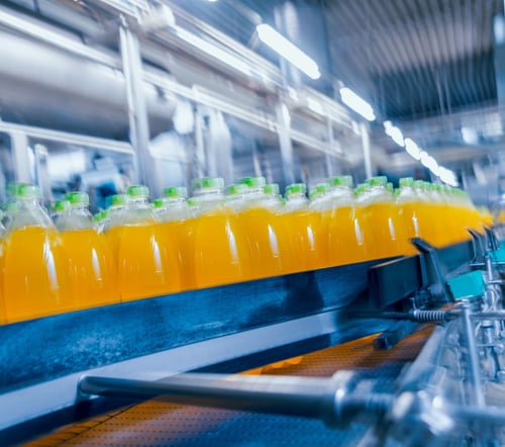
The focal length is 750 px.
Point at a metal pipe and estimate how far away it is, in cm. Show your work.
Location: (250, 392)
Endpoints: (78, 383), (390, 401)
Apparent size = √((390 − 78)² + (401 − 383)²) = 313 px
True size ≈ 27.7 cm
Distance from the camera = focal length × true size / apparent size = 750 × 27.7 / 313 = 66.4 cm
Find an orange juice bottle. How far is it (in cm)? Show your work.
Location: (41, 266)
Endpoints: (28, 185), (37, 317)
Apparent size = √((37 − 28)² + (317 − 185)²) = 132 px
True size ≈ 15.3 cm
Distance from the camera = focal length × true size / apparent size = 750 × 15.3 / 132 = 86.9 cm
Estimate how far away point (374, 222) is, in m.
1.254
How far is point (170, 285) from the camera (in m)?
1.001
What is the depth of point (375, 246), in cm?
122.2
